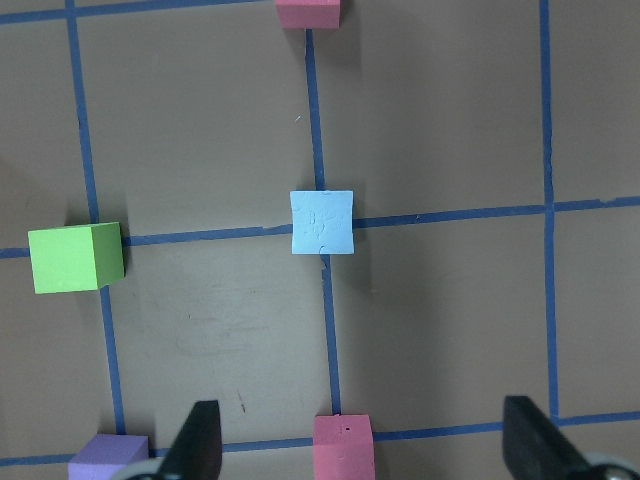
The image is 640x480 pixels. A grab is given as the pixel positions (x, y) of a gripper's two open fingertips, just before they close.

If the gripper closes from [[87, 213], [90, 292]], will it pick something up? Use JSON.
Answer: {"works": true}

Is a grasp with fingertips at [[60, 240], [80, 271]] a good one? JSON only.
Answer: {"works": false, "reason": "too_narrow"}

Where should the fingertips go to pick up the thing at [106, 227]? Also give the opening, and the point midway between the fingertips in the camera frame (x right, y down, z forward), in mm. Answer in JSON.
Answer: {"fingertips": [[65, 212], [84, 296]], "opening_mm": 89, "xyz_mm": [-260, 17, 479]}

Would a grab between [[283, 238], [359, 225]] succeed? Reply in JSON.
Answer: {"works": true}

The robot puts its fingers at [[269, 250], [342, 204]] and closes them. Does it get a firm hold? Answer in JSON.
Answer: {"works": false, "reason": "finger_hits_object"}

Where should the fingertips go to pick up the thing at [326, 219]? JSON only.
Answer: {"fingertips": [[284, 219], [361, 219]]}

